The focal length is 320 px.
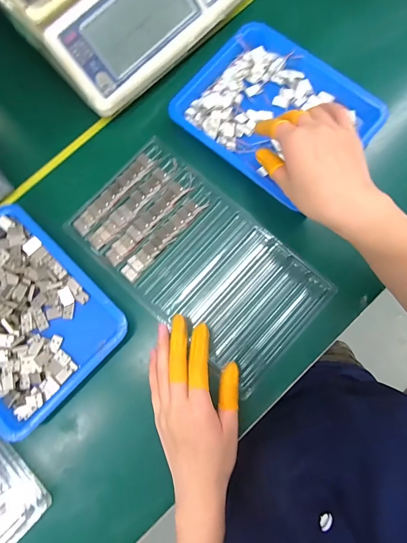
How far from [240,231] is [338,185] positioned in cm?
14.2

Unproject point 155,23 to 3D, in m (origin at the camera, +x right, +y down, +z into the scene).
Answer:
(-0.058, -0.301, 0.389)

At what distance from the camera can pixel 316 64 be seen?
0.392 metres

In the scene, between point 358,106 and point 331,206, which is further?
point 358,106

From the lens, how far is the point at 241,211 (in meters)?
0.386

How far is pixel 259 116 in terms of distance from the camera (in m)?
0.402

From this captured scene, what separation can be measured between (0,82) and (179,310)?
43.0 centimetres

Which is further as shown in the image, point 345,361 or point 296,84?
point 345,361

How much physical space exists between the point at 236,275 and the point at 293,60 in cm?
28.2

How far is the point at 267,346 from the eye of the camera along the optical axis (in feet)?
1.193

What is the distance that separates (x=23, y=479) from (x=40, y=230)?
0.272m

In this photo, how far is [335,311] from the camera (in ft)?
1.233

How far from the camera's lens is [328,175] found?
264 millimetres

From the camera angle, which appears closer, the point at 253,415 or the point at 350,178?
the point at 350,178

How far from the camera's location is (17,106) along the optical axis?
47.4 cm

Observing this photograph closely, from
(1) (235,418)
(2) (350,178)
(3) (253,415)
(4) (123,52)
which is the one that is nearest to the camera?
(2) (350,178)

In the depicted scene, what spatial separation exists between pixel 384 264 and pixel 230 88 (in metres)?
0.289

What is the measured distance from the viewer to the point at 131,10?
376 mm

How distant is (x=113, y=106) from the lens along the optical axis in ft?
1.305

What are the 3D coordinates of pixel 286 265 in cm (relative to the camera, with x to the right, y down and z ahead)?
(9.6, -0.7, 37.0)

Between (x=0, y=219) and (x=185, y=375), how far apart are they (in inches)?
11.09

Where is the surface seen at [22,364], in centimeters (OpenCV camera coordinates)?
(-20.1, 10.3, 35.7)

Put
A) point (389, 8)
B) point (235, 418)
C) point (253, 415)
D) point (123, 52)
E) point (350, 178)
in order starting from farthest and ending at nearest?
1. point (389, 8)
2. point (123, 52)
3. point (253, 415)
4. point (235, 418)
5. point (350, 178)
